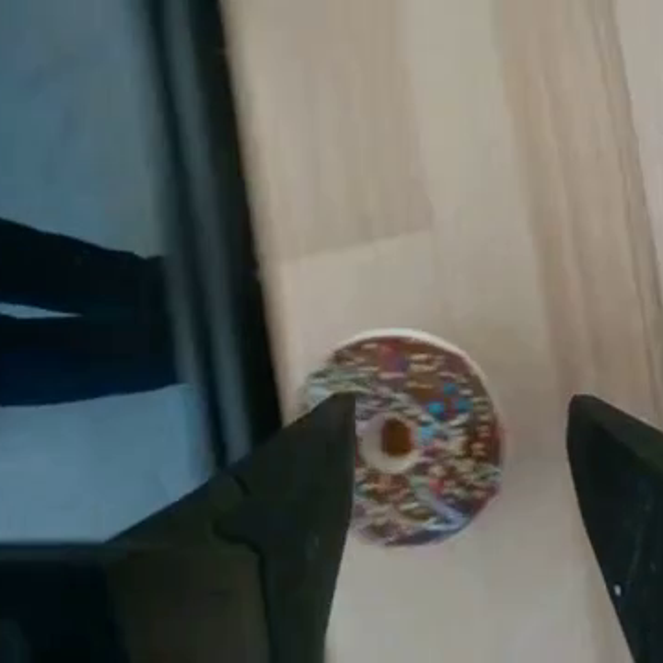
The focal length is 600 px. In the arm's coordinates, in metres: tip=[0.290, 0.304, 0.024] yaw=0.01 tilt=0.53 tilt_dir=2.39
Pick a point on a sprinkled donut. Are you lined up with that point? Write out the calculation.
Sprinkled donut: at (406, 459)
Spot straight below the gripper: (495, 421)
Offset right in the image ≈ -0.019 m
Offset up in the image ≈ -0.009 m
Image right, in the arm's axes = (cos(yaw), sin(yaw)) = (cos(0.01), sin(0.01)) = (1.000, 0.010)
Image up, in the arm's axes = (-sin(yaw), cos(yaw)) = (-0.010, 1.000)
Move = offset right × image right + offset up × image up = -0.019 × (1.000, 0.010) + (-0.009) × (-0.010, 1.000) = (-0.019, -0.009) m
Goal = tip + move = (0.290, 0.304) + (-0.019, -0.009) = (0.271, 0.295) m
Length of the move = √((-0.019)² + (-0.009)²) = 0.021 m
Lined up (within 0.02 m)? 0.021 ≥ 0.02, so no
